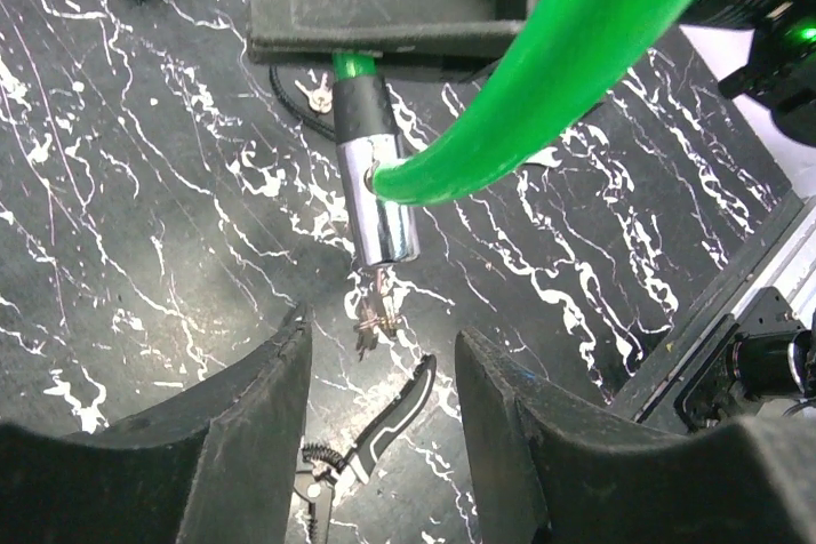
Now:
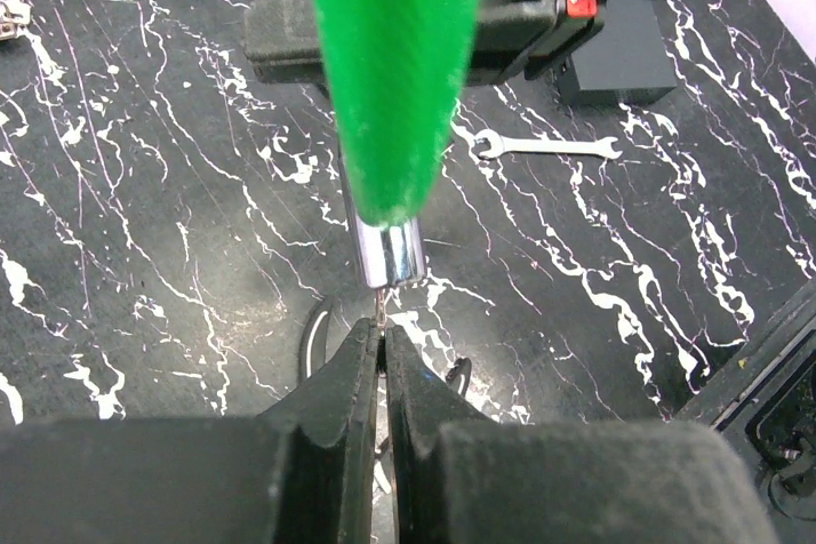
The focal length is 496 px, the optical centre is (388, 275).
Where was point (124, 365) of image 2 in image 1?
[105, 378]
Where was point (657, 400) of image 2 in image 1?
[600, 383]
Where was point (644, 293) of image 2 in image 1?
[585, 288]
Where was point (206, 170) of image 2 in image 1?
[177, 186]
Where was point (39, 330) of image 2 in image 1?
[15, 349]
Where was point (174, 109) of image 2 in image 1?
[142, 126]
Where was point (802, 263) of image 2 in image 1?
[715, 256]
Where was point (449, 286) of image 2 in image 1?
[413, 288]
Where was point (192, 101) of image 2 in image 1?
[160, 117]
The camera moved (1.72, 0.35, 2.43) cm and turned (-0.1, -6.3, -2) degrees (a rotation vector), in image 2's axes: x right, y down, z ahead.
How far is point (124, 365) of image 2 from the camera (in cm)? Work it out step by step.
Match in image 1: (105, 378)
Lens distortion: small
With the camera's turn undone = (105, 378) rotated by (0.1, 6.3, 2) degrees = (170, 363)
Parallax in x = 170 - 124 = 46 px
Pixels from centre = 170 - 388 = -218 px
Depth = (focal length * move right - pixels from centre * move ahead) / parallax = (496 * 1.72 - (-218) * 2.43) / 46 = (853.12 - (-529.74)) / 46 = 1382.86 / 46 = 30.1 cm
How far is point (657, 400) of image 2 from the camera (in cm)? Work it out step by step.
Match in image 1: (600, 383)
Lens distortion: small
With the camera's turn undone = (600, 383) rotated by (0.1, 6.3, 2) degrees = (664, 397)
Parallax in x = 664 - 657 = 7 px, too small to triangulate
Depth by eye: about 38.9 cm
